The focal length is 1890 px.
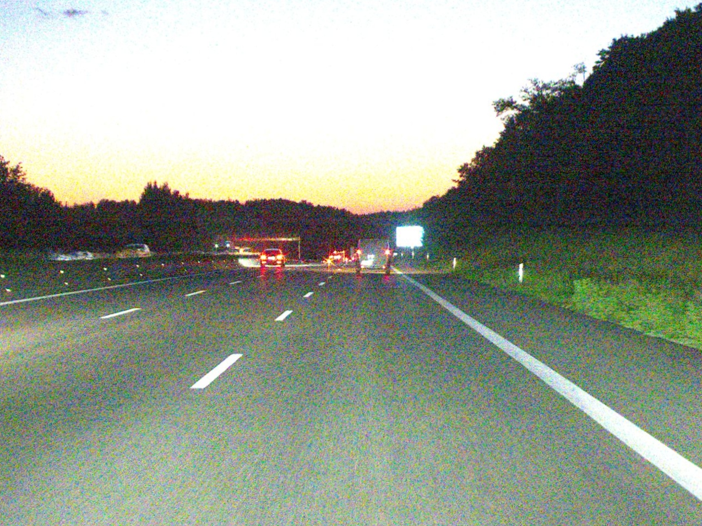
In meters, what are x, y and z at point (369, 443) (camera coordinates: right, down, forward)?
(0.14, 1.38, 14.46)

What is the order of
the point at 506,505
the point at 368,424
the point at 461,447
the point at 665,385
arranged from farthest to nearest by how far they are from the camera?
the point at 665,385 → the point at 368,424 → the point at 461,447 → the point at 506,505

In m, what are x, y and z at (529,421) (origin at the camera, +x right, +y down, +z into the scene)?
(1.56, 1.37, 16.42)

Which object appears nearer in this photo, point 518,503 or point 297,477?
point 518,503

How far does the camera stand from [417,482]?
12.0 metres

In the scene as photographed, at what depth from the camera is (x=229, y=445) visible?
14.2 m

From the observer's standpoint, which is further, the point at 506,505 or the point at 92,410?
the point at 92,410

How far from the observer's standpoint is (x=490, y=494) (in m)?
11.6

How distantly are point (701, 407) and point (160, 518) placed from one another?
868cm

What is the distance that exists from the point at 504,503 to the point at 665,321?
981 inches

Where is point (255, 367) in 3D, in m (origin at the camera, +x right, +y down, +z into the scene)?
(-1.16, 1.27, 23.12)

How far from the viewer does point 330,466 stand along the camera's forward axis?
12963mm

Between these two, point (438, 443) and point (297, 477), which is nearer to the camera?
point (297, 477)

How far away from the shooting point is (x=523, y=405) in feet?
59.7

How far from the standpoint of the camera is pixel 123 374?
21.5 m

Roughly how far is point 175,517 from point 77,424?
5.19 m

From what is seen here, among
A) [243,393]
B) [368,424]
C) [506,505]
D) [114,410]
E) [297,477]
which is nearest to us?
[506,505]

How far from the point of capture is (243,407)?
17333mm

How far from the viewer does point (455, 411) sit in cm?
1722

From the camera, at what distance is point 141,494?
37.5 ft

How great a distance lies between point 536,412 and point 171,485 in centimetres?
627

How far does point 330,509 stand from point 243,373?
36.1 ft

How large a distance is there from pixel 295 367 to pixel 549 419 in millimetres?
7121
